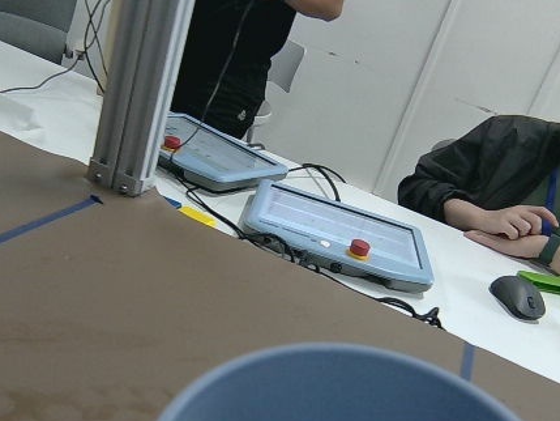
**2 ft: is the spot at [1, 320] farther than that from the camera? (Y/N)**
N.

**Where along the depth axis is the spot at [388, 37], counting from the camera? Tell me briefly.**
7.8 ft from the camera.

**Roughly how much farther back than the spot at [488, 225] is the spot at [37, 3]? Tell me briefly.**
by 3.6 ft

